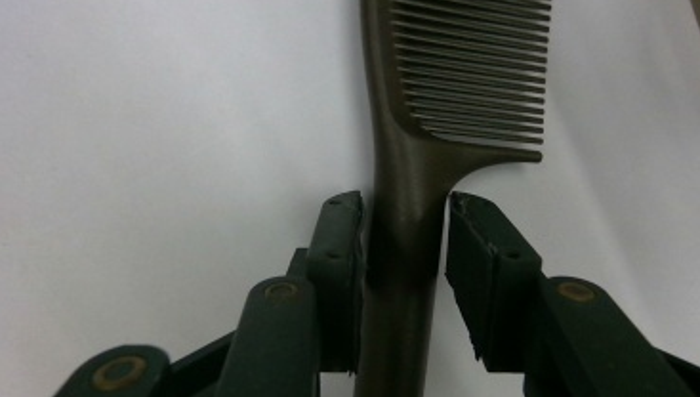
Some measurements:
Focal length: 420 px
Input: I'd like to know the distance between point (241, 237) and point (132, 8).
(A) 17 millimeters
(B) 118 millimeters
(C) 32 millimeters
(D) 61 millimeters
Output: D
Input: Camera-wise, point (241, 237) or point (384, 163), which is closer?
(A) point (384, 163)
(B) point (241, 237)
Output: A
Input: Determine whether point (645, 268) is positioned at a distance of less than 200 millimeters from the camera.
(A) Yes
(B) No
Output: A
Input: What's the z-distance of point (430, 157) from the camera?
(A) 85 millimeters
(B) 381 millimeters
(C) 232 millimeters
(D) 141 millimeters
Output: A
